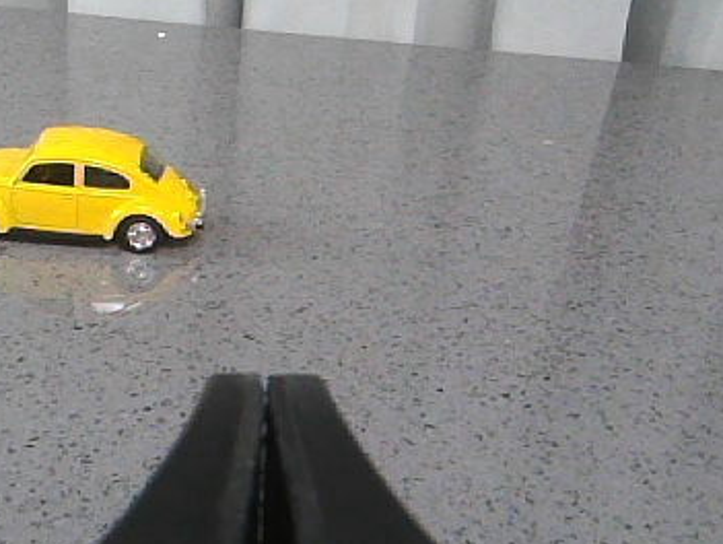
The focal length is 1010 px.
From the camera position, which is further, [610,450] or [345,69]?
[345,69]

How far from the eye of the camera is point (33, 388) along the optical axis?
12.47 inches

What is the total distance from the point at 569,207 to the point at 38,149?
255 millimetres

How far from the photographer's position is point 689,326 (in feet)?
1.347

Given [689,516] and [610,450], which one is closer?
[689,516]

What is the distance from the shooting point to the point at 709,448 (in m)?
0.340

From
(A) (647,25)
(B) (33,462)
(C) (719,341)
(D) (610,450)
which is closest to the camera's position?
(B) (33,462)

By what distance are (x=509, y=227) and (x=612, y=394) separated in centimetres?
13.1

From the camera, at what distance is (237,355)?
13.76 inches

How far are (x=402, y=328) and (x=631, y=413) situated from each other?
0.083 meters

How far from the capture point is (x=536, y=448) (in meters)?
0.327

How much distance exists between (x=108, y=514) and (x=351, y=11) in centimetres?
52.6

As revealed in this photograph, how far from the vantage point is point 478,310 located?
400 millimetres

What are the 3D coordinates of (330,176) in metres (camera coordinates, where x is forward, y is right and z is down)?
(0.503, -0.015, -0.048)

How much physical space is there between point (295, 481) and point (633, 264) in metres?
0.384

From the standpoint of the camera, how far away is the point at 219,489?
0.286 feet

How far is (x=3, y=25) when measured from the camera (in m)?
0.674

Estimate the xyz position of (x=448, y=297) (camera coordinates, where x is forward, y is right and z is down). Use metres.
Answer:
(0.405, 0.034, 0.010)

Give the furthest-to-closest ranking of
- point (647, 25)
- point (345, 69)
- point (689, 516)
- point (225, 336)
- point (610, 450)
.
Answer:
point (647, 25), point (345, 69), point (225, 336), point (610, 450), point (689, 516)

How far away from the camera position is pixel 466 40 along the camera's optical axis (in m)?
0.762

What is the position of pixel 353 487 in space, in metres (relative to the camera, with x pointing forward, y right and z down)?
(0.089, -0.001, 0.018)

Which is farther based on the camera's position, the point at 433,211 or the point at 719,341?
the point at 433,211
